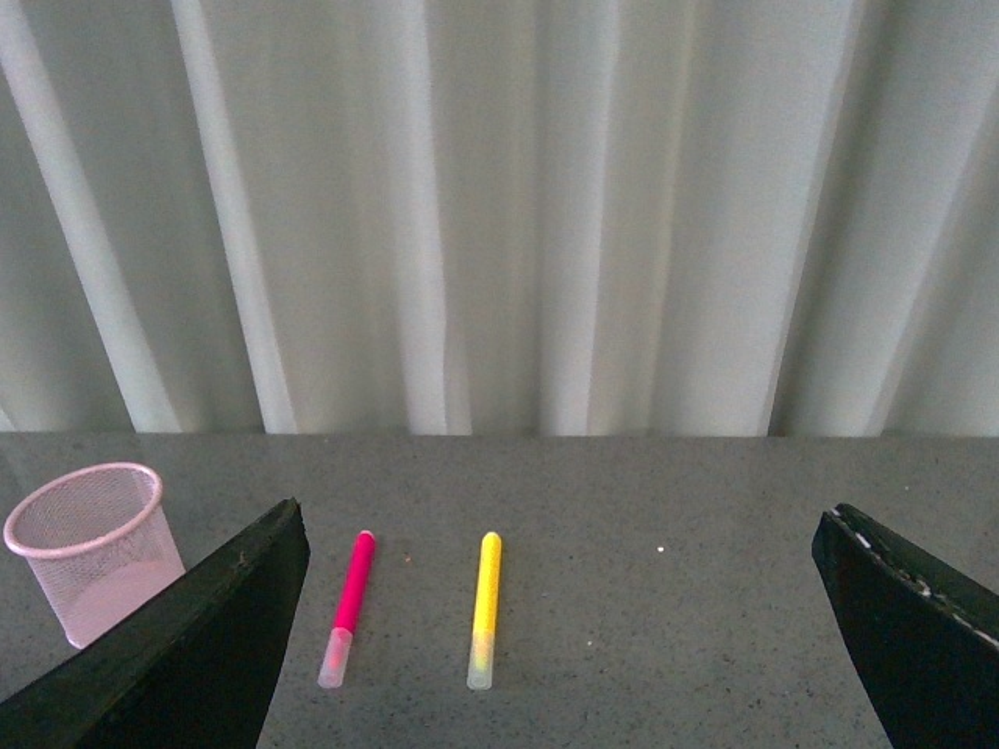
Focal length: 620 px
TCP lateral offset to the pink pen:
12 cm left
the cup from fingertips, gripper axes:
24 cm left, 20 cm down, 19 cm forward
the pink pen offset from fingertips along pointing direction:
21 cm
vertical error from the tool axis to the pink pen, wrist view:
29 cm down
